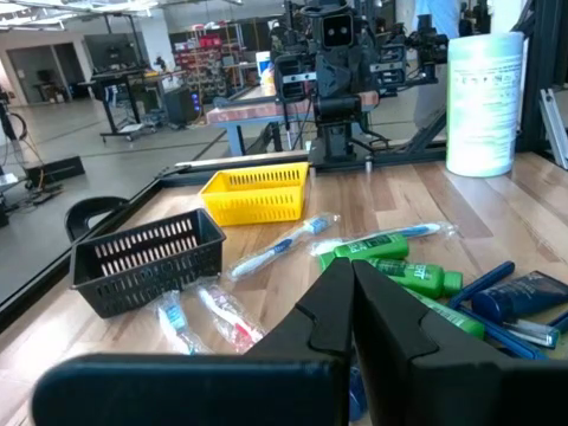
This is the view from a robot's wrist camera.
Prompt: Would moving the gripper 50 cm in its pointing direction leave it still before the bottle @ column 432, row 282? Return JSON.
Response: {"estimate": false}

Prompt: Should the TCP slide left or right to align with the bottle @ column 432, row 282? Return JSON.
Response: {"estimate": "right"}

